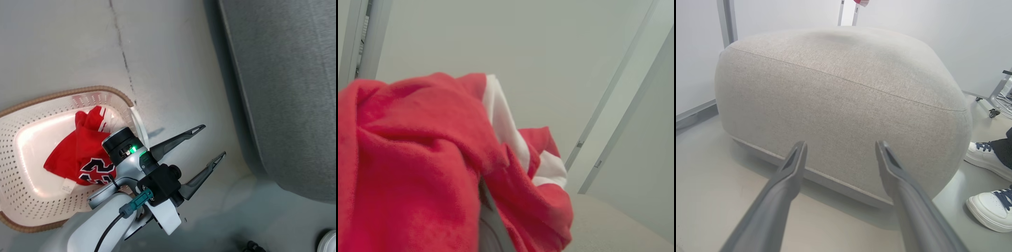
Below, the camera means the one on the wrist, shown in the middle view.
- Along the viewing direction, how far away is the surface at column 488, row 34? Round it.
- 0.66 m.
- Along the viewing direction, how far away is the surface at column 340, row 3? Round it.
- 0.39 m.
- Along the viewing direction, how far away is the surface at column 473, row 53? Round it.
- 0.65 m.
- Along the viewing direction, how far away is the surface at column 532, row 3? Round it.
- 0.71 m.
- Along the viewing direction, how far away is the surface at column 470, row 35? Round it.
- 0.62 m.
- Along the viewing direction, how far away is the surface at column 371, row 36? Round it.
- 0.46 m.
